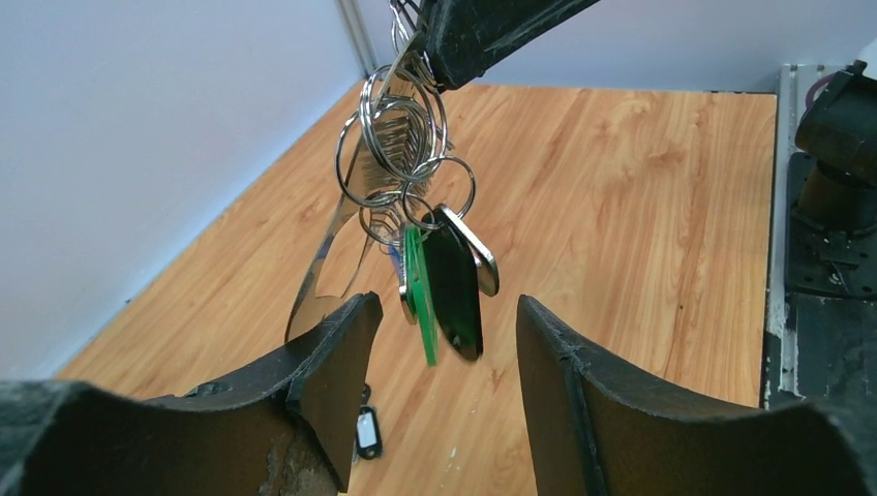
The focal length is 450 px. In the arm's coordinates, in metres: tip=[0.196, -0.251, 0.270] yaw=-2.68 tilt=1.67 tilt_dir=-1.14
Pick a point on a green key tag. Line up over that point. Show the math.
Green key tag: pixel (415, 260)
Where the gripper would land: (442, 304)
Offset right in the image ≈ -0.001 m
Offset up in the image ≈ -0.003 m
Image right, in the arm's axes = (cos(yaw), sin(yaw)) = (cos(-2.68), sin(-2.68)) = (-0.895, -0.445)
Image up, in the arm's axes = (-sin(yaw), cos(yaw)) = (0.445, -0.895)
Move = offset right × image right + offset up × image up = -0.001 × (-0.895, -0.445) + (-0.003) × (0.445, -0.895) = (0.000, 0.003) m
New position = tip + move = (0.196, -0.251) + (0.000, 0.003) = (0.196, -0.248) m
Length of the move = √(0.000² + 0.003²) = 0.003 m
Lined up already (within 0.02 m)? 0.003 < 0.02, so yes
